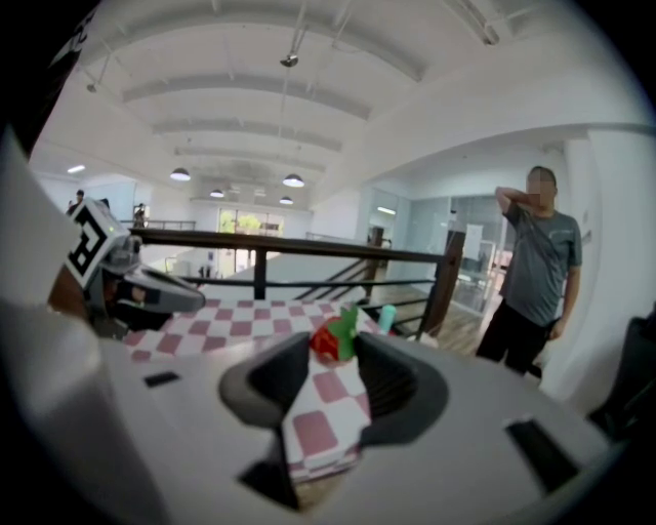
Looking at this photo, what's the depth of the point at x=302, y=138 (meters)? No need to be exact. About 3.47m.
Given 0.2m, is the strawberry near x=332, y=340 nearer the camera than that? Yes.
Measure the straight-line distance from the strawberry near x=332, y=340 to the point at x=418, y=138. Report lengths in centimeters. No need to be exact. About 240cm.
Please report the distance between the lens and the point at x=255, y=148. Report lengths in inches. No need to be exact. About 156in.
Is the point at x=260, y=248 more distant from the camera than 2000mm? No.
